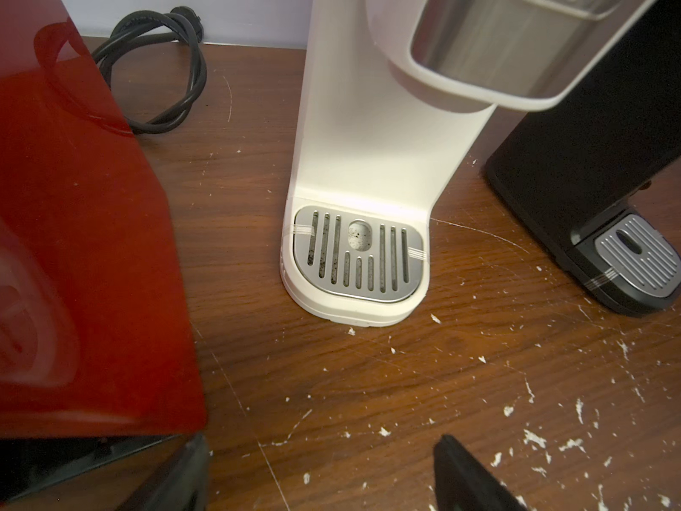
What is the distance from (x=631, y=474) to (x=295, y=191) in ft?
1.03

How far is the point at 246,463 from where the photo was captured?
6.19 inches

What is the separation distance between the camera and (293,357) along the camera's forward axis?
193mm

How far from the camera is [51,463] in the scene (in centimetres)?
13.2

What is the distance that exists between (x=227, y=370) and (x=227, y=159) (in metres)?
0.18

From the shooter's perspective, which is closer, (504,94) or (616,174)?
(504,94)

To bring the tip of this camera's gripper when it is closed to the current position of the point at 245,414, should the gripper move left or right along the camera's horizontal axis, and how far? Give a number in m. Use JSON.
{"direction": "left", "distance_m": 0.051}

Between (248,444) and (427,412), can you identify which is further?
(427,412)

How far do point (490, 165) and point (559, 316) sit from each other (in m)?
0.16

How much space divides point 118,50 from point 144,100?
3.8 centimetres

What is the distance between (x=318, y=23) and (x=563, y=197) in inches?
10.43

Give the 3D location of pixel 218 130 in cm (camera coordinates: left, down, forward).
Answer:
(12.0, -11.3, 27.4)

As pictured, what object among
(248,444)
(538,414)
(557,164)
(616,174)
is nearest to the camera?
(248,444)

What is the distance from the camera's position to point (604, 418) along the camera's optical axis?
0.23 m

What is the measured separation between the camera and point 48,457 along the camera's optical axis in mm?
133

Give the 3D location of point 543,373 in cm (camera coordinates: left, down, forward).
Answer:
(-16.1, 8.8, 23.8)

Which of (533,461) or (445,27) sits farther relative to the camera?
(533,461)

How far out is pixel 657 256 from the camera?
0.975 ft

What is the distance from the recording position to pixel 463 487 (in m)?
0.07

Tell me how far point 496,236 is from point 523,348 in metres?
0.10

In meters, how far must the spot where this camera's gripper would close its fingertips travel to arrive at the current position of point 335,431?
0.10

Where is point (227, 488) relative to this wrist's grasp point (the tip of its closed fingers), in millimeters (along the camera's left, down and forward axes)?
(55, 67, 57)

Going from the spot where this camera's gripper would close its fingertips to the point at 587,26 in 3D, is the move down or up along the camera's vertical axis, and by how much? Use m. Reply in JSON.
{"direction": "up", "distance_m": 0.114}

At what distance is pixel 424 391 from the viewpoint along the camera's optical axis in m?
0.20

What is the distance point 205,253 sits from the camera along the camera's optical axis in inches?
8.33

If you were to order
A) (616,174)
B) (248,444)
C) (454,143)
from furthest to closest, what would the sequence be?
1. (616,174)
2. (454,143)
3. (248,444)

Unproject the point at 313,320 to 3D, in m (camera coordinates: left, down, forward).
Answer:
(0.020, 0.046, 0.209)
